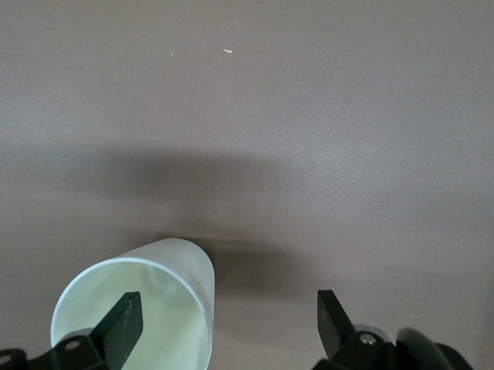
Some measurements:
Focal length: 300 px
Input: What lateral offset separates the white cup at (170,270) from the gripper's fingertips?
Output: Left: 25mm.
